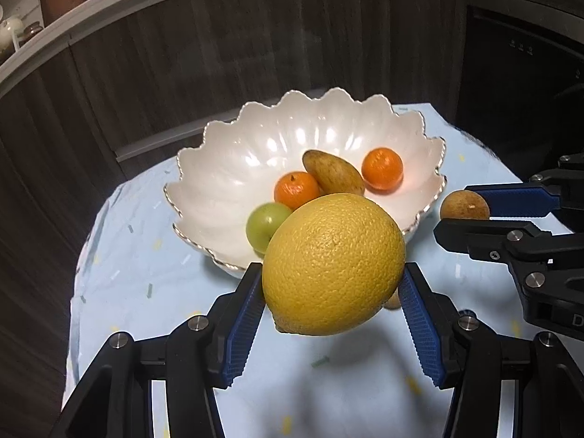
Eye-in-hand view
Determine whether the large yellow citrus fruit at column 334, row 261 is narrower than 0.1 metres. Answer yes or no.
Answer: yes
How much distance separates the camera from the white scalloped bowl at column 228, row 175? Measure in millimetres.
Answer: 331
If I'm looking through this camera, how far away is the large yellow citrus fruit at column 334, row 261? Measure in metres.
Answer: 0.090
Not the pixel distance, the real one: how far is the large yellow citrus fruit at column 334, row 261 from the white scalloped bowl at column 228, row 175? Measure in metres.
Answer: 0.276
